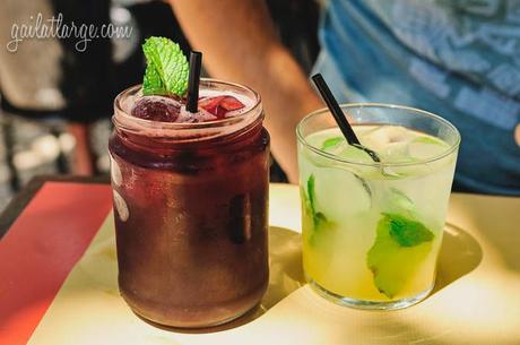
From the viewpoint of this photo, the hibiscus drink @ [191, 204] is 57.6 centimeters away.
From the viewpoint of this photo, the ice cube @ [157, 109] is 57.5 centimeters away.
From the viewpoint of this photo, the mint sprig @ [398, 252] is 61.7 centimeters away.
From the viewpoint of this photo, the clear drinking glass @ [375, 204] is 60.5 centimeters away.
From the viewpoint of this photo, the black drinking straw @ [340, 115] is 62.4 centimeters away.
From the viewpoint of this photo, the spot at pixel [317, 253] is 63.8 centimeters away.
